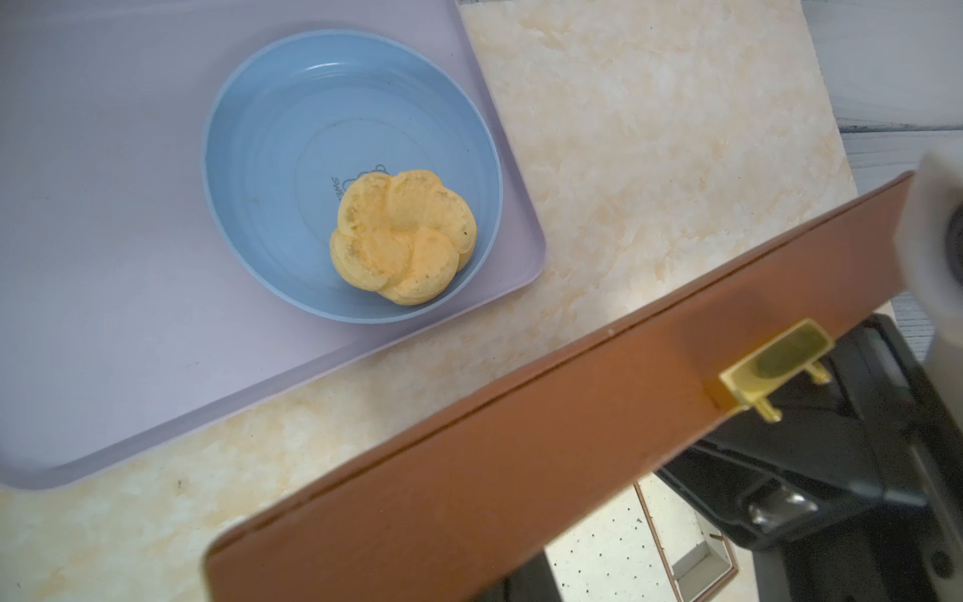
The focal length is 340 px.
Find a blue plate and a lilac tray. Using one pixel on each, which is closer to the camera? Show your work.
Blue plate: at (336, 105), depth ~ 25.1 cm
Lilac tray: at (148, 339), depth ~ 21.4 cm
Depths: 21.4 < 25.1
Answer: lilac tray
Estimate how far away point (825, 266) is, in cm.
9.9
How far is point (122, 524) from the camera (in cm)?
20.7
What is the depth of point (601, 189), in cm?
32.7
